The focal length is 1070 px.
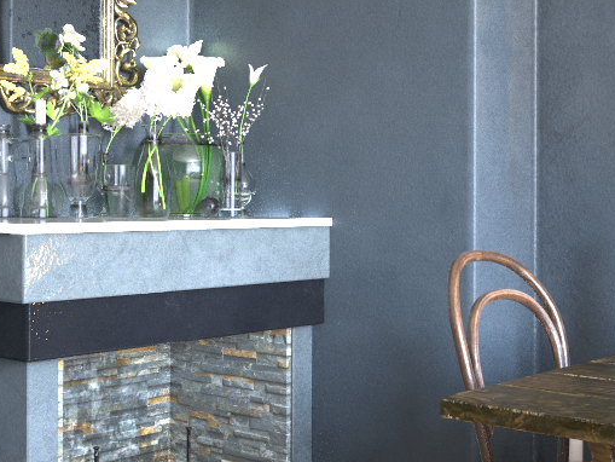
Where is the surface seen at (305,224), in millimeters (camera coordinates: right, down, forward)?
(-6, -19, 2969)

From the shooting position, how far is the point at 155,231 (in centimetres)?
260

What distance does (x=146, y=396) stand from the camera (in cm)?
331

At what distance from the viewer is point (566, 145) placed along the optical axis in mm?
2871

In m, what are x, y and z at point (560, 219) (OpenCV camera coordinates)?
(0.69, -0.03, 2.89)

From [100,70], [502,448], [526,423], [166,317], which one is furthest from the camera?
[100,70]

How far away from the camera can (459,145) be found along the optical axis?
275 cm

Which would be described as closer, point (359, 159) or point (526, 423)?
point (526, 423)

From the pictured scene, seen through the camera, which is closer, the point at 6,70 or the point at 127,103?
the point at 6,70

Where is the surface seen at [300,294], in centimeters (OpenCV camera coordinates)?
(-2, 18, 300)

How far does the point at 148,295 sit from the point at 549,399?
1.25 meters

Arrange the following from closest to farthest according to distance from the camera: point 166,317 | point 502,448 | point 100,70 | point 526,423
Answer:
point 526,423, point 166,317, point 502,448, point 100,70

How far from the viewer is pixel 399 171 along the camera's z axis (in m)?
2.88

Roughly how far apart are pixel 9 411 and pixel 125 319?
32 cm

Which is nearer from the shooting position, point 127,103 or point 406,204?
point 406,204

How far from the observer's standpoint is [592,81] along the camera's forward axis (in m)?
2.81

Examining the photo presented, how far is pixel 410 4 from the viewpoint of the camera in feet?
9.33

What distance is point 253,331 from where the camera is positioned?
287 centimetres

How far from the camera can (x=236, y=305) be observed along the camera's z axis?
2825mm

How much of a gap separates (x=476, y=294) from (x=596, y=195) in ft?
1.41

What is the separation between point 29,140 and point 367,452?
4.07 feet

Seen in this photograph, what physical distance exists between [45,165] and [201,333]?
61 cm

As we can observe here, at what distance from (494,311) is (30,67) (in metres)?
1.44
